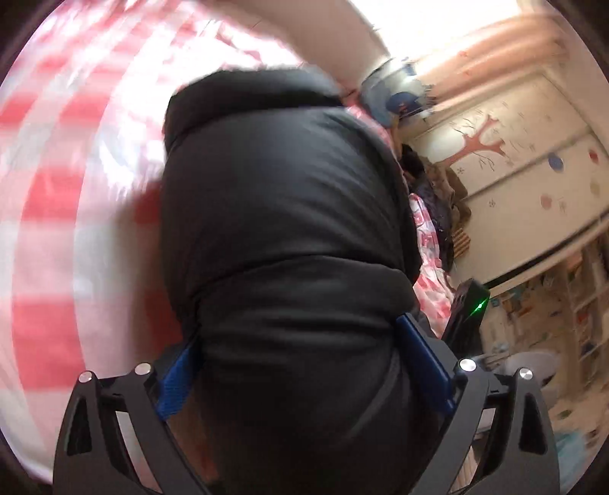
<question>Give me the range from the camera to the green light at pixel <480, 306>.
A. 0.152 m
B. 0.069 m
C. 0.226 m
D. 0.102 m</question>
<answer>A</answer>
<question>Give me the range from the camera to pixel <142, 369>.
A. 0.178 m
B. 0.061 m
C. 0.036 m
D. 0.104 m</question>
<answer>B</answer>
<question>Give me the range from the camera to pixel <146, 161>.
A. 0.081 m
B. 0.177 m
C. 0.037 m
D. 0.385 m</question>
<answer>B</answer>
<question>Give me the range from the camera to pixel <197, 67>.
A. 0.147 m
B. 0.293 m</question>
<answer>B</answer>
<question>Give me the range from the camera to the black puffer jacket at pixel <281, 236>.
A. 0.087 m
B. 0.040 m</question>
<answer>A</answer>
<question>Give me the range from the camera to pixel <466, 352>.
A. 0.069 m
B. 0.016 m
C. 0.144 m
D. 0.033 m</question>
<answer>C</answer>
